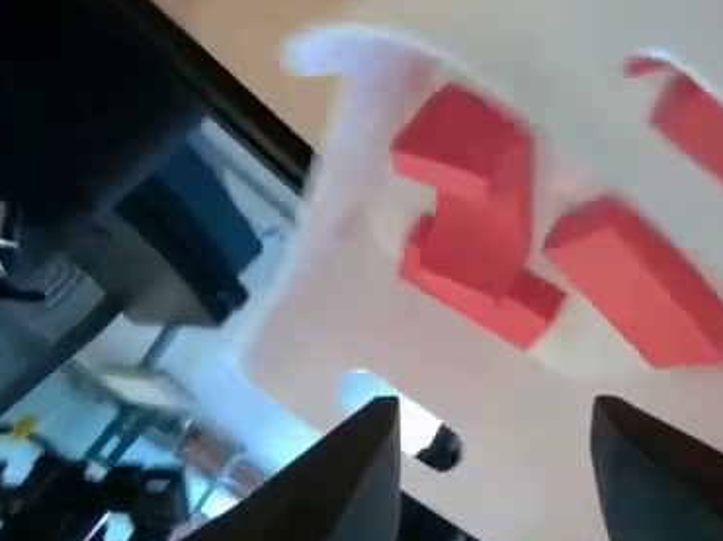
Are you pointing at the red block seen at x=618, y=260 closely enough that the miss is under 2cm?
Options: No | Yes
No

Question for the scene: gripper goes 5cm ahead in its facing direction — is the red block seen at x=618, y=260 still beyond it?
Options: No | Yes
Yes

